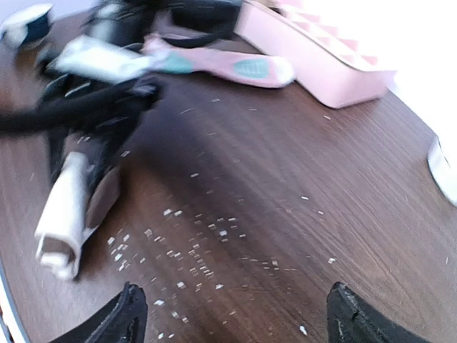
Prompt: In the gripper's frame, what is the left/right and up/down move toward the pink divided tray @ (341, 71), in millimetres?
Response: 143 mm to the right, 93 mm up

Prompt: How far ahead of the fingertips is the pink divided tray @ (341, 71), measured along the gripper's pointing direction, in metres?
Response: 0.249 m

